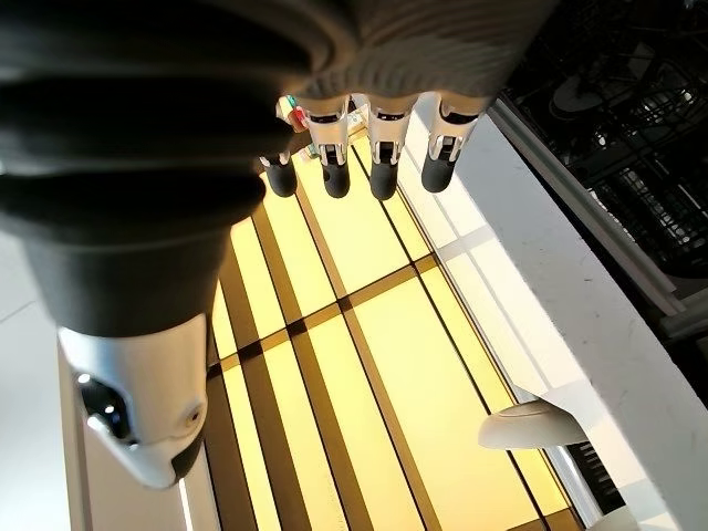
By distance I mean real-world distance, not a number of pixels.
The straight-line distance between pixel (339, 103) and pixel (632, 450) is 17.2 cm.
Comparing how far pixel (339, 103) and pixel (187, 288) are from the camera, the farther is pixel (339, 103).
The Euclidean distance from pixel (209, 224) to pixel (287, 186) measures 12.1 cm.
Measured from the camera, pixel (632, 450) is 13.8 cm away.
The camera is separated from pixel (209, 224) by 5.5 cm.
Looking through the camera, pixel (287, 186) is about 17.1 cm away.
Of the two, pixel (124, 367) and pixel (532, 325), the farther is pixel (532, 325).
